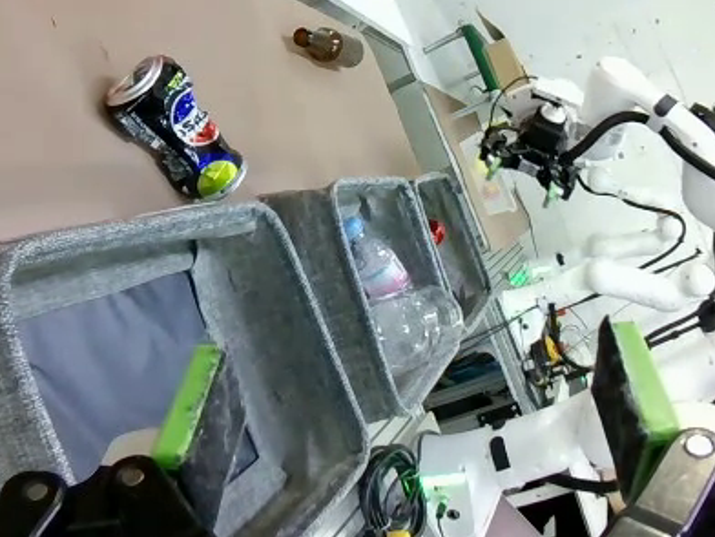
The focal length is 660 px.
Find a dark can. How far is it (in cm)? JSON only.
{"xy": [154, 110], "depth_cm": 51.4}
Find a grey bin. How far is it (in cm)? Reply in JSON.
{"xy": [312, 216], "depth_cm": 56.6}
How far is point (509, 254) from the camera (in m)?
2.584
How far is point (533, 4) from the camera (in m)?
3.629
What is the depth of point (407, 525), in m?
0.914
